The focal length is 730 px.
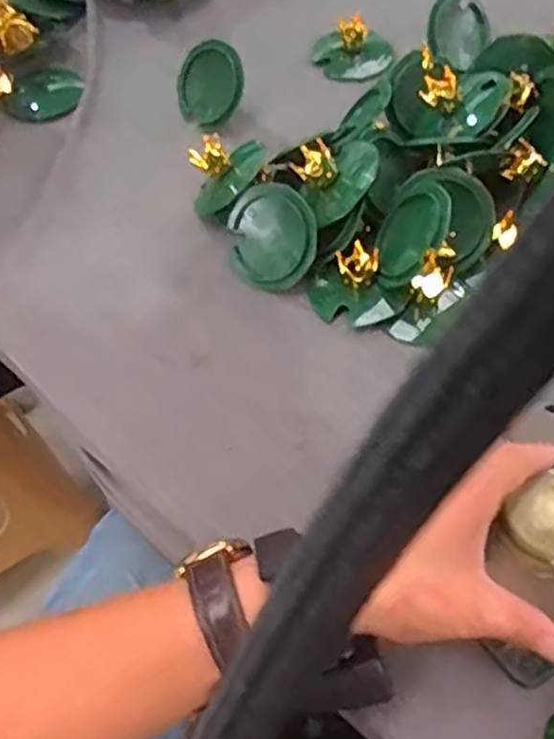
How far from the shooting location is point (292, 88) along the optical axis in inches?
27.50

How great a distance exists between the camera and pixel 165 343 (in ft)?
1.749

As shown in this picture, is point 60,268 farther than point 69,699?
Yes

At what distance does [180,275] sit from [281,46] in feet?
1.010

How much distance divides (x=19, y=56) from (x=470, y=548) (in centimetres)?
64.3

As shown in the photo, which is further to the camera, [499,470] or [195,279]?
[195,279]

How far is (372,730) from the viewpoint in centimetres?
40.7

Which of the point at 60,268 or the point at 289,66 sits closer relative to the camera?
the point at 60,268

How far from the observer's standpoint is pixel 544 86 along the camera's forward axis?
58.7cm

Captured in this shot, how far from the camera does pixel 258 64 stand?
0.702 metres

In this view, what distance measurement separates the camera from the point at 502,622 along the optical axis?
35.4cm

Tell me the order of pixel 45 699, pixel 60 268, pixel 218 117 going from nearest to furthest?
pixel 45 699 → pixel 60 268 → pixel 218 117

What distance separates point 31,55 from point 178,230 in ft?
0.969

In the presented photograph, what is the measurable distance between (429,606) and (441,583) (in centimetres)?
1.2

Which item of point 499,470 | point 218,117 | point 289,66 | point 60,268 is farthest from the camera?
point 289,66

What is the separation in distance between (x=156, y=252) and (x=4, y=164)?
7.45 inches

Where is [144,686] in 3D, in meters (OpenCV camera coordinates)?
(-0.059, 0.141, 0.326)

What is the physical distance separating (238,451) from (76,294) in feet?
0.591

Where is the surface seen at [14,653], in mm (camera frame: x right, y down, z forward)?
(-117, 126, 327)

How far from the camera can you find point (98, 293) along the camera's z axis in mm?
558

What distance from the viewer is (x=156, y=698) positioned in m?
0.328

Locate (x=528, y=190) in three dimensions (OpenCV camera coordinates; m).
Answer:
(0.202, -0.144, 0.589)

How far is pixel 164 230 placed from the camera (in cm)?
58.7
